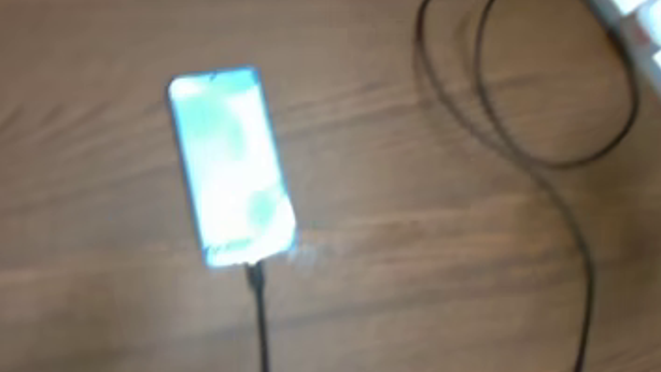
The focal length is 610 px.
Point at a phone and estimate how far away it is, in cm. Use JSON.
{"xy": [245, 217], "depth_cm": 49.3}
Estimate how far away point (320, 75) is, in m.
0.541
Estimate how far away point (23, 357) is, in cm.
43.9
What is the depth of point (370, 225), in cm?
53.1
